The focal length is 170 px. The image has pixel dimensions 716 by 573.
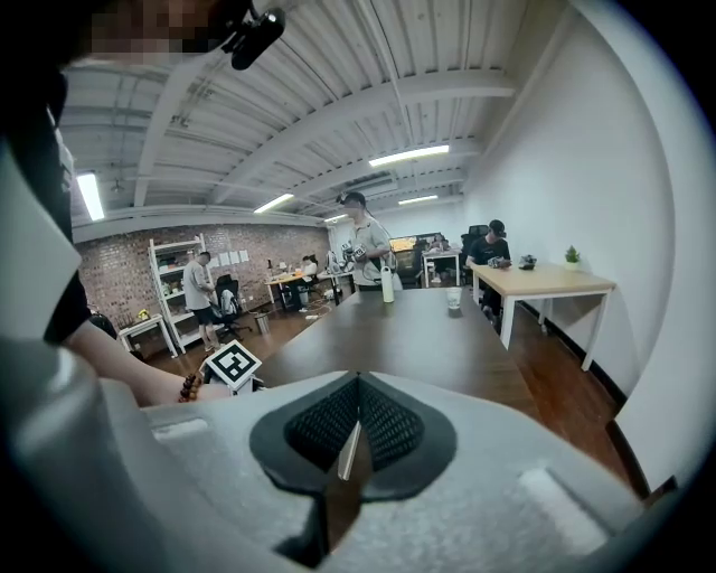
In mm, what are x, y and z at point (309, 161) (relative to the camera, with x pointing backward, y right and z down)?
(-2834, -1016, -2570)

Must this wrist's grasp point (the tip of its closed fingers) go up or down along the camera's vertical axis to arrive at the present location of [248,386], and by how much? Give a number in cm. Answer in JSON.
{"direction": "down", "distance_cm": 9.0}

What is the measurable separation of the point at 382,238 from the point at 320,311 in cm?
238.1

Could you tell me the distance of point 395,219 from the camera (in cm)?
548.2

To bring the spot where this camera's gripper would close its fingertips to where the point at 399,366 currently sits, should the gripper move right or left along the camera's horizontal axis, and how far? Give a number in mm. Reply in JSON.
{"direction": "right", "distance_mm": 121}

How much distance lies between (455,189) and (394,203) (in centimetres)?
208.6

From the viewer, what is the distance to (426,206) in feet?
16.268

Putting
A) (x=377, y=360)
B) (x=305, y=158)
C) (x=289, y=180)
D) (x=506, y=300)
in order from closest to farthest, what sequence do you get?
(x=377, y=360) → (x=506, y=300) → (x=305, y=158) → (x=289, y=180)

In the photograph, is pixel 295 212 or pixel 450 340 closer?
pixel 450 340

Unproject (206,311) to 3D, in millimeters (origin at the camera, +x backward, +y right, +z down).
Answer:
(-1943, -2223, 311)

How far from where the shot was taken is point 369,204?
17.868ft

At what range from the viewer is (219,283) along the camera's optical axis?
2.580m

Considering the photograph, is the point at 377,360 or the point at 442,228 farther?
the point at 442,228

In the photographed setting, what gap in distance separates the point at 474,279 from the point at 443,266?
2.643 m

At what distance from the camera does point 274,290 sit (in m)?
4.862

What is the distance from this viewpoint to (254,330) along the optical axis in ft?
9.224

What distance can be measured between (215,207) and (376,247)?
3790 mm

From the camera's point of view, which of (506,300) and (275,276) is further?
(275,276)

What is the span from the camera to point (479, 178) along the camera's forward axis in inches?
112.40

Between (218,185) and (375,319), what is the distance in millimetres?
4126

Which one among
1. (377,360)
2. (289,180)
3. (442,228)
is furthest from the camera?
(442,228)

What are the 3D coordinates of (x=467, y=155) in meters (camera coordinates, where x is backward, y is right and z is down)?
(-2.433, 2.068, -2.620)

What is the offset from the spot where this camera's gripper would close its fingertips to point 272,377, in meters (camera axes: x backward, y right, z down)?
(-0.364, -0.273, 0.226)

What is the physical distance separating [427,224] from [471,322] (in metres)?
5.414

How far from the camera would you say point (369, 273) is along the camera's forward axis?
1.543 m

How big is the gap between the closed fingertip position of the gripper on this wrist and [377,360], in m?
0.432

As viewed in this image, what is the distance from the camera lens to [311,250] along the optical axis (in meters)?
5.442
